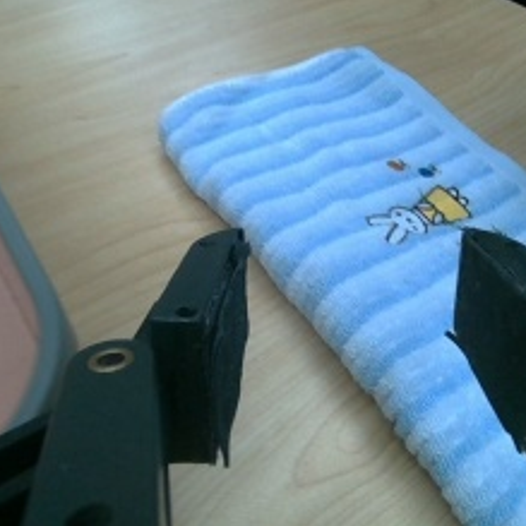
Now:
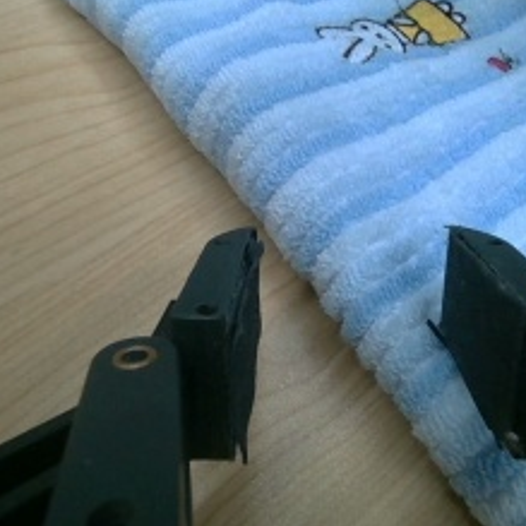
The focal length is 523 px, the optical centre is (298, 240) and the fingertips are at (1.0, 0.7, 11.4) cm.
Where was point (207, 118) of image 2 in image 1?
[301, 285]
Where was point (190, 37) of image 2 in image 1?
[286, 228]
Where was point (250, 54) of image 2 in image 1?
[327, 242]
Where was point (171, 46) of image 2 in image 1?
[274, 235]
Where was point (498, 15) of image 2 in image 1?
[491, 198]
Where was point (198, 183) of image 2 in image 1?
[289, 325]
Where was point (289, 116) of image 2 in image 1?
[355, 287]
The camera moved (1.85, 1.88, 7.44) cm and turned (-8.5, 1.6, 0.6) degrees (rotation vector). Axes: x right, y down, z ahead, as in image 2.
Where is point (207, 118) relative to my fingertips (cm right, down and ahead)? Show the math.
In image 1: (301, 285)
Lens distortion: small
With the camera's turn undone = (301, 285) rotated by (8.5, -1.6, -0.6) degrees = (286, 207)
Shift in y = 207 - 118 = 89 px
Pixels from centre = 207 - 240 = -33 px
Depth = (focal length × move down - pixels from centre × move ahead) / shift = (523 × 1.88 - (-33) × 7.44) / 89 = (983.24 - (-245.52)) / 89 = 1228.76 / 89 = 13.8 cm
Right of the camera = (x - centre x) × depth / focal length = (207 - 298) × 13.8 / 523 = -2.4 cm
Down from the camera = (y - centre y) × depth / focal length = (118 - 240) × 13.8 / 523 = -3.2 cm
From the fingertips = (right, down, depth) - fingertips = (-2.4, -3.2, 13.8) - (1.0, 0.7, 11.4) = (-3.4, -3.9, 2.4) cm
Would closing now pinch that exact spot? no
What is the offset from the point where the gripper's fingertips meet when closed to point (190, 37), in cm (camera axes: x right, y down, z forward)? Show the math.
In image 1: (286, 228)
Lens distortion: small
With the camera's turn undone = (286, 228) rotated by (8.5, -1.6, -0.6) degrees = (271, 150)
Shift in y = 150 - 37 = 113 px
Pixels from centre = 150 - 240 = -90 px
Depth = (focal length × move down - pixels from centre × move ahead) / shift = (523 × 1.88 - (-90) × 7.44) / 113 = (983.24 - (-669.6)) / 113 = 1652.84 / 113 = 14.6 cm
Right of the camera = (x - centre x) × depth / focal length = (190 - 298) × 14.6 / 523 = -3.0 cm
Down from the camera = (y - centre y) × depth / focal length = (37 - 240) × 14.6 / 523 = -5.7 cm
From the fingertips = (right, down, depth) - fingertips = (-3.0, -5.7, 14.6) - (1.0, 0.7, 11.4) = (-4.0, -6.4, 3.2) cm
Would closing now pinch that exact spot? no
